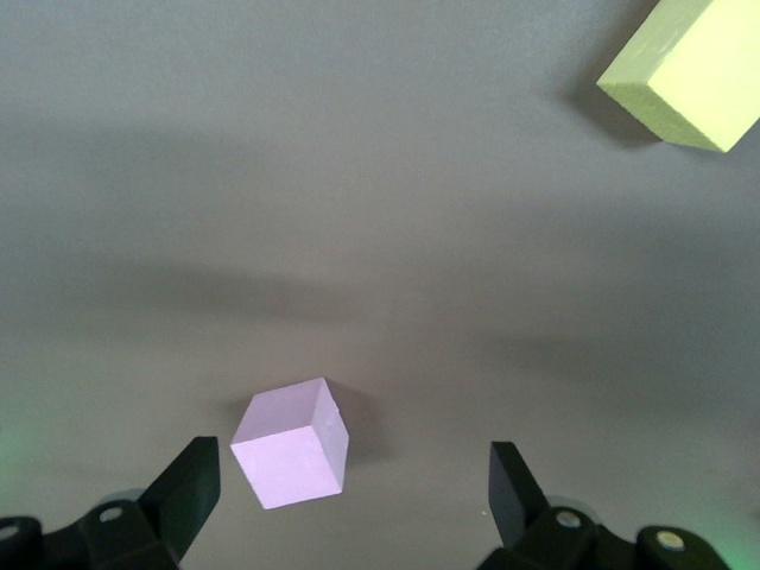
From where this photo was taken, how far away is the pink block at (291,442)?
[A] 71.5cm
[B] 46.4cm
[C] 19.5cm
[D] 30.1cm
D
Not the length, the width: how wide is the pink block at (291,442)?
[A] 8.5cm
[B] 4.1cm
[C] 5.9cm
A
